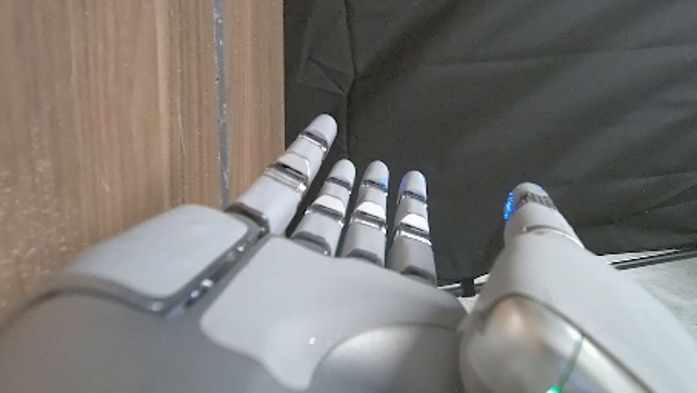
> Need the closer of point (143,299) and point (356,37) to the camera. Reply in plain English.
Comparing how far point (143,299) and point (356,37) are from the camera, the nearer is point (143,299).
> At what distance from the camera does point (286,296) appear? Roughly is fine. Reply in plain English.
Point (286,296) appears at a camera distance of 7 centimetres.
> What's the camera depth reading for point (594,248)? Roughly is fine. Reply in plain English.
The distance from the camera to point (594,248) comes out to 63 centimetres.
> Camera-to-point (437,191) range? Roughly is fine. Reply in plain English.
Relative to the camera, point (437,191) sits at a depth of 60 centimetres.
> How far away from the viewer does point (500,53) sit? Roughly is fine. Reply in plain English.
The distance from the camera to point (500,53) comes out to 55 centimetres.
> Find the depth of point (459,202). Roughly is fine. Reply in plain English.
The picture puts point (459,202) at a depth of 60 centimetres.
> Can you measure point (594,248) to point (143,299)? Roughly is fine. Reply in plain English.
Point (594,248) and point (143,299) sit about 78 centimetres from each other.
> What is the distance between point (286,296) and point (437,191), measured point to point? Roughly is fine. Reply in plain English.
Point (286,296) and point (437,191) are 56 centimetres apart.
